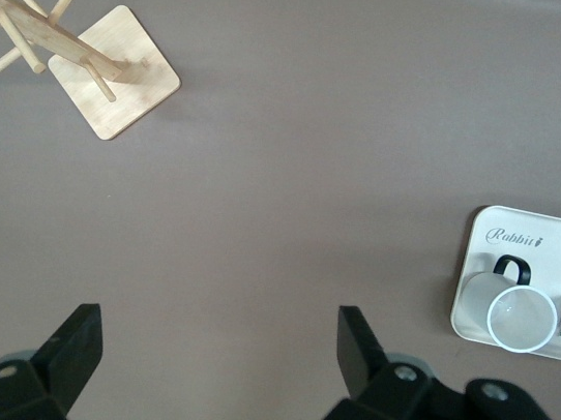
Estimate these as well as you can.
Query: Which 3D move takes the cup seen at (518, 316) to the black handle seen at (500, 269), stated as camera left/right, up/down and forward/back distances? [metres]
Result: Left 0.018 meters, up 0.068 meters, forward 0.014 meters
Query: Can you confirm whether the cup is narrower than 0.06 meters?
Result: No
